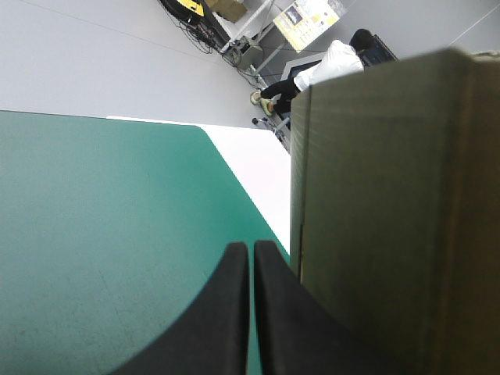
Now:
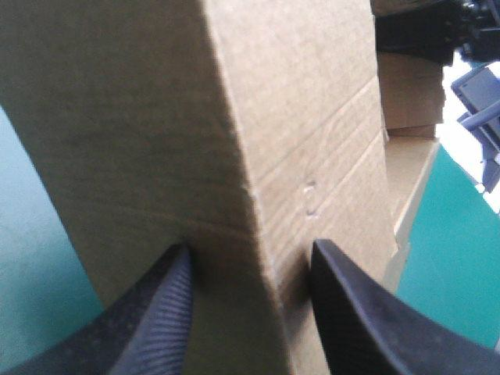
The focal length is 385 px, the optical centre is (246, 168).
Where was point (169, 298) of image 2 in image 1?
on the gripper
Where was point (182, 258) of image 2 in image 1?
on the gripper
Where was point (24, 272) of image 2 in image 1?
out of view
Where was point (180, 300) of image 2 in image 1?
on the gripper
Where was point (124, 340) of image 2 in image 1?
on the gripper
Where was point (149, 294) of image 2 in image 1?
on the gripper
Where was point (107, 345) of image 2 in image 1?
on the gripper
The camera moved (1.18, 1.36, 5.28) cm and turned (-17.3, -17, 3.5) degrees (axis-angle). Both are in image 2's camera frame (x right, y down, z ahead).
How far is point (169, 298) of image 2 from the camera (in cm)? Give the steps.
Match in image 1: it moves with the camera, so can't triangulate
Depth ≈ 9.2 cm
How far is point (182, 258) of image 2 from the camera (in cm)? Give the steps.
Match in image 1: it moves with the camera, so can't triangulate
Depth ≈ 10.4 cm
